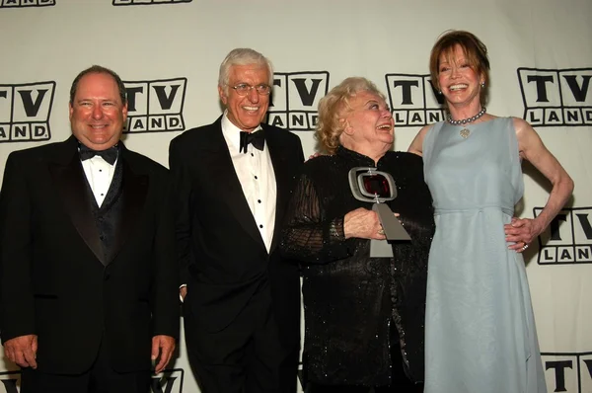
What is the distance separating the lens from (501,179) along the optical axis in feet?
8.09

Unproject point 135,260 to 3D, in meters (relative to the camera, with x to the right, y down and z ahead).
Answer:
(-0.62, 0.25, 2.42)

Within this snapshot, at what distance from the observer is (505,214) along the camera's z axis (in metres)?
2.49

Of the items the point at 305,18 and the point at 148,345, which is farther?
the point at 305,18

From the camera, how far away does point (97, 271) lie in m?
2.32

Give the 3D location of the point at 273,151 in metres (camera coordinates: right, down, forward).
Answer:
(-0.10, -0.21, 2.87)

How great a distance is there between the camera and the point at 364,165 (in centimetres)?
246

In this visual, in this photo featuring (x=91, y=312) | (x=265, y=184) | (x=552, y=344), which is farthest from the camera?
(x=552, y=344)

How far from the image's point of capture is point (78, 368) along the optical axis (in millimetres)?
2246

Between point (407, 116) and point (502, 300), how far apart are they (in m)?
1.65

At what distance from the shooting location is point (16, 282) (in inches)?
89.1

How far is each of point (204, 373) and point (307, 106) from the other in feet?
5.78

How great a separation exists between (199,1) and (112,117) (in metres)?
1.52

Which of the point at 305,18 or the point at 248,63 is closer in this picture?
the point at 248,63

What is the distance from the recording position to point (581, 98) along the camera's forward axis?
3.80m

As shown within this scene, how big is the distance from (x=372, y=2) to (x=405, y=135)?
84 cm

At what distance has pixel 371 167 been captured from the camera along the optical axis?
2.45m

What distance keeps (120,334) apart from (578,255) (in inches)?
107

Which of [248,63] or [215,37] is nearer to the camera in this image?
[248,63]

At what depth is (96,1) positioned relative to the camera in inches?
149

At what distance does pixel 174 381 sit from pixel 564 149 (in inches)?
106

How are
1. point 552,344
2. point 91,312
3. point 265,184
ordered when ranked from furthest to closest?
1. point 552,344
2. point 265,184
3. point 91,312

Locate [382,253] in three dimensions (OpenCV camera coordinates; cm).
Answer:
(32, 21, 229)
